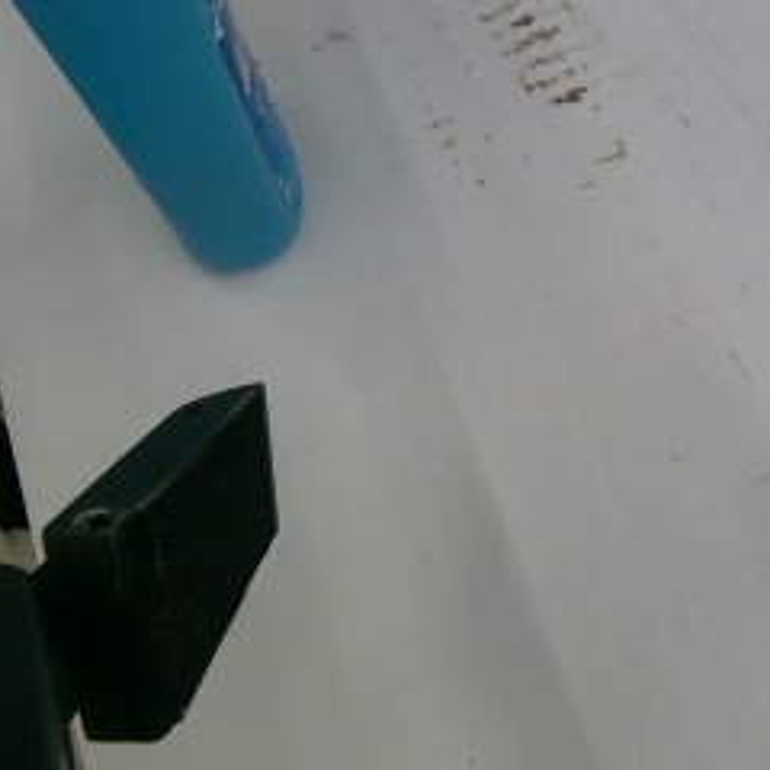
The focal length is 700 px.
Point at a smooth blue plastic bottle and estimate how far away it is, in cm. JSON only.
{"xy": [158, 65], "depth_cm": 16.9}
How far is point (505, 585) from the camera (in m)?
0.217
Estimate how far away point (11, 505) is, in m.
0.478
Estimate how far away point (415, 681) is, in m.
0.208
